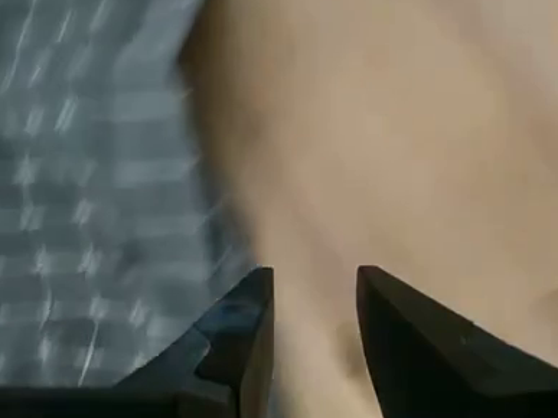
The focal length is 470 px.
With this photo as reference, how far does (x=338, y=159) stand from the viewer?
0.216 meters

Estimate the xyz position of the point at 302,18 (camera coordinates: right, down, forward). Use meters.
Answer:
(0.011, -0.089, 0.218)

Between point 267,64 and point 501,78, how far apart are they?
0.344 feet

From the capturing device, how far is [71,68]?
9.86 inches

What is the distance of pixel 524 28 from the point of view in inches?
7.05

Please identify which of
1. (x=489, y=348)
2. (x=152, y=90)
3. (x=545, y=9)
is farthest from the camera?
(x=152, y=90)

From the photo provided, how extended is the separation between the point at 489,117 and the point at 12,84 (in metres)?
0.262

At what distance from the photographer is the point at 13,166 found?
0.276m

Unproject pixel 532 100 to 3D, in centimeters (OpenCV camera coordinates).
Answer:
(9.8, -4.2, 18.0)

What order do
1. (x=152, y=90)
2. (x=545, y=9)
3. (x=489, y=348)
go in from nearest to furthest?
1. (x=489, y=348)
2. (x=545, y=9)
3. (x=152, y=90)

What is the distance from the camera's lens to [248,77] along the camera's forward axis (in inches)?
9.17

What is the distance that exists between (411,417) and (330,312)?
0.490 feet

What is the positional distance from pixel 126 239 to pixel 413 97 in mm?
163

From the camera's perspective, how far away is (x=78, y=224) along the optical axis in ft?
0.868

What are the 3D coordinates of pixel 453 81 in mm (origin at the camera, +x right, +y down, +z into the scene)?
(72, -52, 192)

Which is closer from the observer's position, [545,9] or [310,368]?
[545,9]

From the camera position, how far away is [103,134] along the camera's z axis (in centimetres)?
23.9

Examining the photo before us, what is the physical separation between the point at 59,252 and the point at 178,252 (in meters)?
0.085

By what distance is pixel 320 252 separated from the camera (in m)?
0.225

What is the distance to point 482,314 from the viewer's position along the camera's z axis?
0.196 meters

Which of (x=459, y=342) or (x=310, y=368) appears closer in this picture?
(x=459, y=342)

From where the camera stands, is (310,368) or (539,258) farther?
(310,368)

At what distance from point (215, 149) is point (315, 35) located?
0.076 metres
